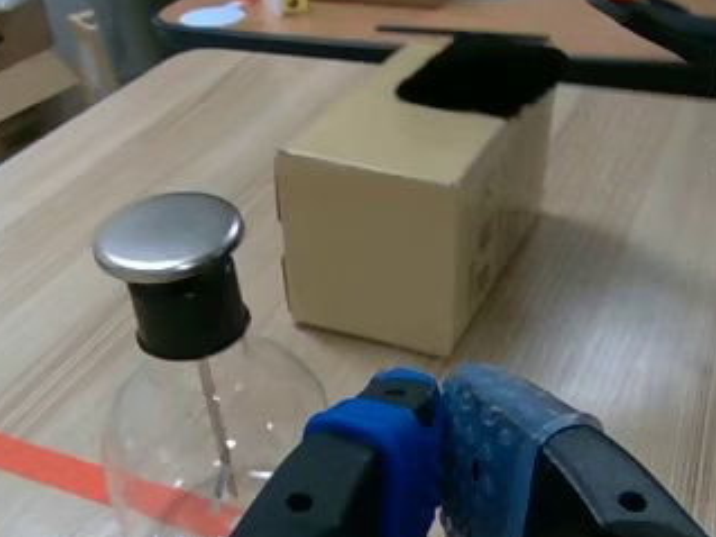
The range from the camera to point (301, 117) is 74.5 cm.
Between point (12, 57) and point (283, 329), the one that lies farther from the camera is point (12, 57).
Of point (194, 515) and point (243, 66), the one with the larger depth is point (243, 66).
The actual distance between point (243, 66) and point (476, 205) is close to 46.4 cm.
A straight line from point (283, 329) to point (12, 57) would be 204.7 cm long.
The depth of point (476, 205) is 44.9 cm.
Looking through the camera, point (560, 306) is about 50.6 cm away.
